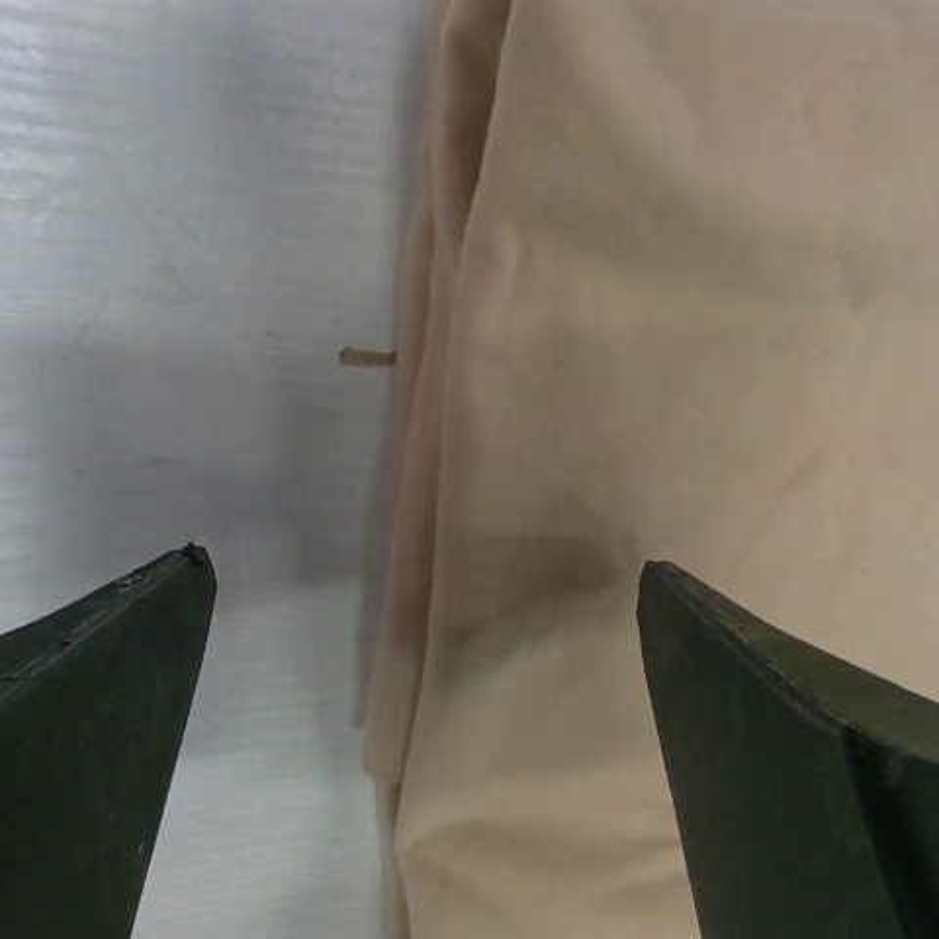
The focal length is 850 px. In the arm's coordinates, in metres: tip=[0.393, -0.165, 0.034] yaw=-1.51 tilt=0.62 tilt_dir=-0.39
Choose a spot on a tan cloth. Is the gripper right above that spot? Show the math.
Tan cloth: pixel (842, 304)
Spot straight below the gripper: (393, 532)
Error right in the picture ≈ 0.093 m
Error up in the picture ≈ 0.043 m
Picture right, in the arm's axes = (cos(yaw), sin(yaw)) = (cos(-1.51), sin(-1.51)) = (0.061, -0.998)
Picture up, in the arm's axes = (-sin(yaw), cos(yaw)) = (0.998, 0.061)
Move = error right * picture right + error up * picture up = 0.093 * (0.061, -0.998) + 0.043 * (0.998, 0.061) = (0.049, -0.090) m
Goal = tip + move = (0.393, -0.165) + (0.049, -0.090) = (0.442, -0.255) m
Length of the move = sqrt(0.049^2 + (-0.090)^2) = 0.102 m
Lined up (within 0.02 m)? 0.102 >= 0.02, so no
